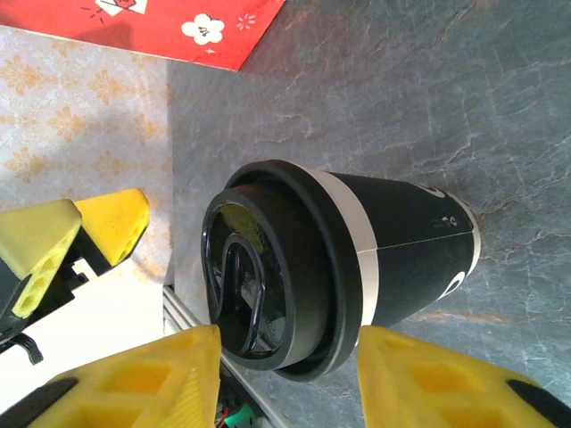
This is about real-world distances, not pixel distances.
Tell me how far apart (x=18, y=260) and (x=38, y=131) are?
0.533m

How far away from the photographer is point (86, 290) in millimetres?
656

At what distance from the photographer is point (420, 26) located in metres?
0.206

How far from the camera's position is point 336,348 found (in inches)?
4.55

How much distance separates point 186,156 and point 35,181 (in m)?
0.267

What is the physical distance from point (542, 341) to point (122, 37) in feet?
1.258

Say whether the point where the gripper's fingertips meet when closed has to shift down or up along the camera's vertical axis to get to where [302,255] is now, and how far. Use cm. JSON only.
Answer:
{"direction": "up", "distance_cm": 2.1}

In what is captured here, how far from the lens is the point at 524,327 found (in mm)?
169

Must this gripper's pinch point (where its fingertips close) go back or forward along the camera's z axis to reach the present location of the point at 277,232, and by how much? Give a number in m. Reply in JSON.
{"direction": "forward", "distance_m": 0.020}

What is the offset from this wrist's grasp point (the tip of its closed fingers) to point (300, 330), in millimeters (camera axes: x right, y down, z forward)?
(3, 4, 20)

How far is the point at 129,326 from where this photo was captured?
2.339ft

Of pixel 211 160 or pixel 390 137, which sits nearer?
pixel 390 137

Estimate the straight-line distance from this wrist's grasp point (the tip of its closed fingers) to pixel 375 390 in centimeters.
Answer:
2.6

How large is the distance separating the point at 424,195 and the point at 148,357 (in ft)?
0.450

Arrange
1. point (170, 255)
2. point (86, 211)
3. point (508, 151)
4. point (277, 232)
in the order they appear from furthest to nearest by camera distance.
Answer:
point (170, 255), point (86, 211), point (508, 151), point (277, 232)

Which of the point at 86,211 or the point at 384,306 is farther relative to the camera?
the point at 86,211

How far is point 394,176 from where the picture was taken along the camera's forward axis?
8.99 inches

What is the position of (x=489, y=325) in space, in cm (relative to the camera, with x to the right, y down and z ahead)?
(10.6, 6.1, 18.3)

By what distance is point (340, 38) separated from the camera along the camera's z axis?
0.857ft

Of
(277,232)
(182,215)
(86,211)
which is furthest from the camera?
(182,215)

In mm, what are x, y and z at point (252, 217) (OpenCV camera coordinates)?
(-13, 2, 123)

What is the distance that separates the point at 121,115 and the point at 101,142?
6.3cm

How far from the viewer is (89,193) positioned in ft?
2.090

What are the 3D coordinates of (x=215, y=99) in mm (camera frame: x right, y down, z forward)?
(-96, -146, 455)

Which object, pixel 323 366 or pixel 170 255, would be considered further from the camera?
pixel 170 255

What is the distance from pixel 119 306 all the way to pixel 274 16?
2.032 ft

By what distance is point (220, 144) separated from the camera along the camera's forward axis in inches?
17.72
